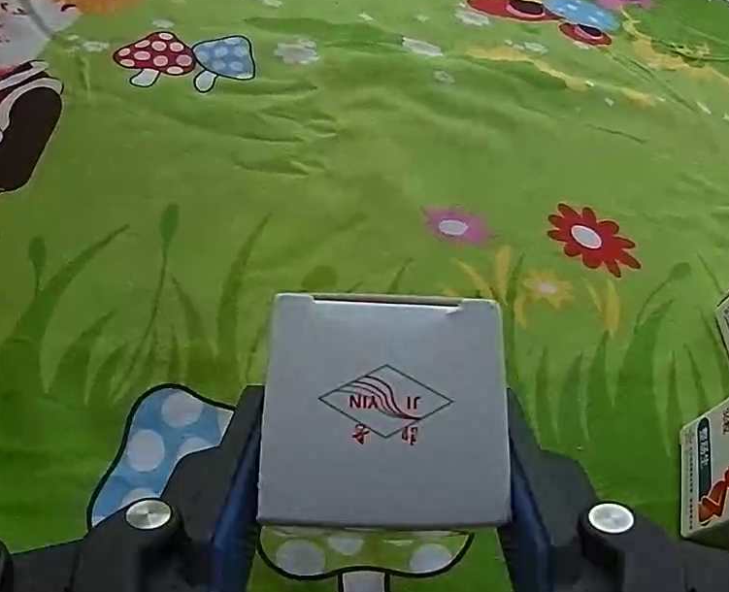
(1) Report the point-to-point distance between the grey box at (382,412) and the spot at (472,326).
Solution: 2.2 centimetres
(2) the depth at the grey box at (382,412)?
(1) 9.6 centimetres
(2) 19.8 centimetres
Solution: (1) 9.6 centimetres
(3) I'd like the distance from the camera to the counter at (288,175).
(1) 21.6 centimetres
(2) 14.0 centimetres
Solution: (1) 21.6 centimetres
